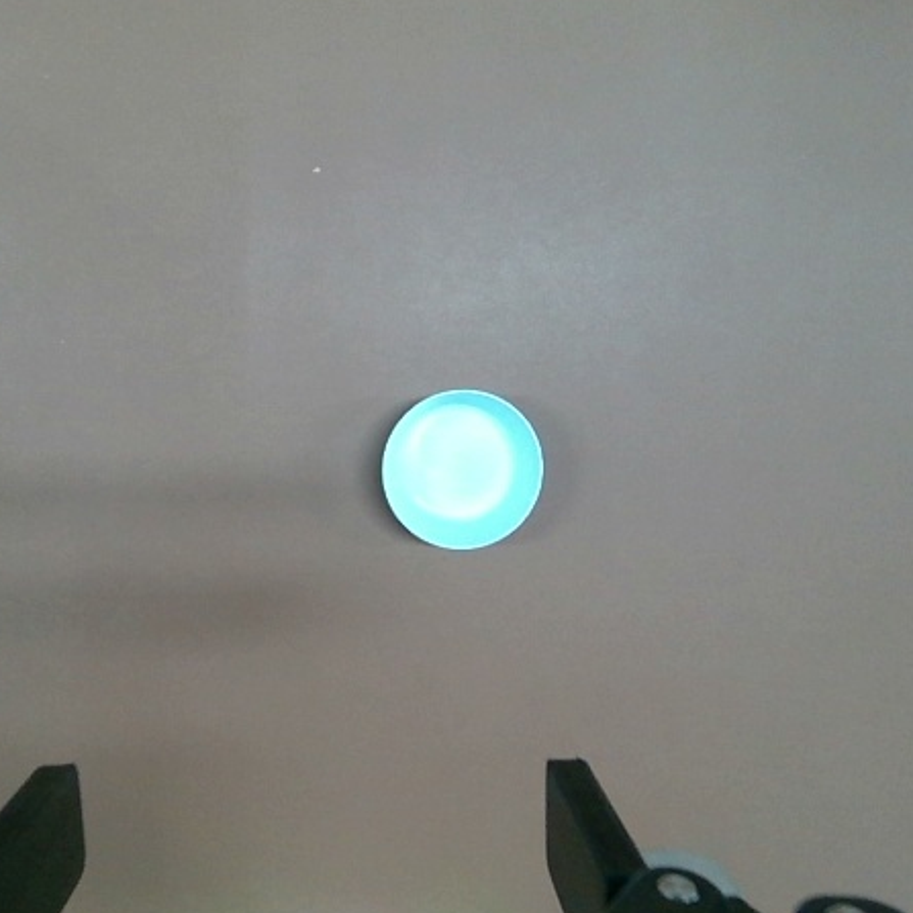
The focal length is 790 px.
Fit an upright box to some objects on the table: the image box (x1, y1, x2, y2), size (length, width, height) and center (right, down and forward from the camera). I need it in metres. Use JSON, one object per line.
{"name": "light blue round lid", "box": [382, 390, 543, 549], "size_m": [0.116, 0.115, 0.035], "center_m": [0.003, 0.010, 0.612]}

